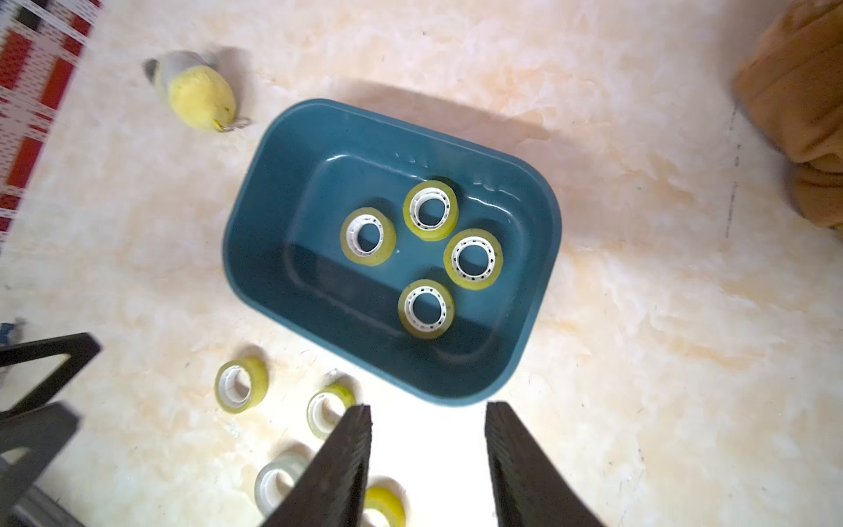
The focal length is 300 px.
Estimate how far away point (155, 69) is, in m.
0.301
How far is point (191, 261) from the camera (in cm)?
32.8
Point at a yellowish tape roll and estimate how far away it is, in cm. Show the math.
Pixel: (241, 385)
Opposite edges: (215, 392), (267, 378)
Size in the image = √((267 - 215)² + (392 - 378)²) = 54 px
Real size ≈ 5.1 cm
Depth = focal length × real size / size in the image = 300 × 5.1 / 54 = 28.3 cm
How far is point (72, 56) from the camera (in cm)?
41.7
